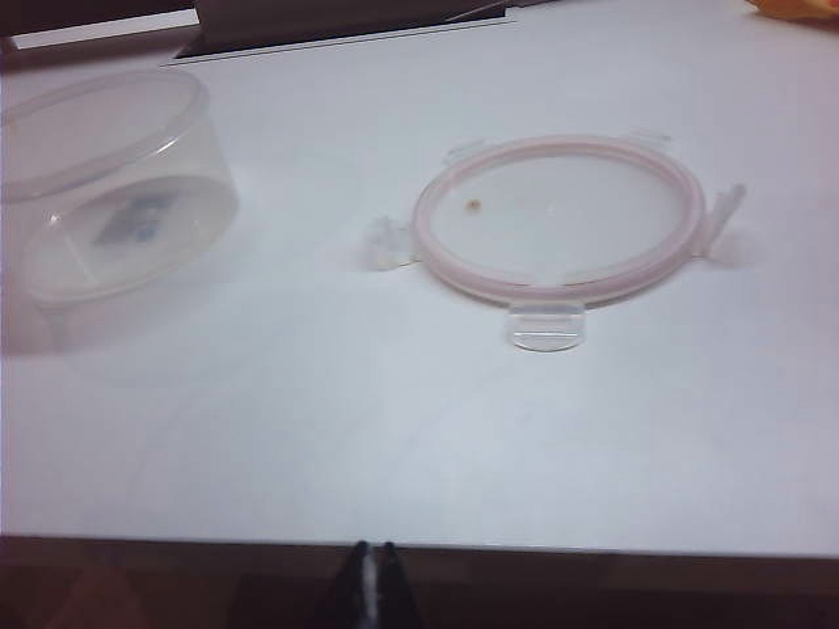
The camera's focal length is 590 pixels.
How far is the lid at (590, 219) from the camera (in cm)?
30.6
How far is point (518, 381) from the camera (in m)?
0.25
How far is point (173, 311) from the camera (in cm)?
32.0
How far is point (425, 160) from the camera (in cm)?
40.6
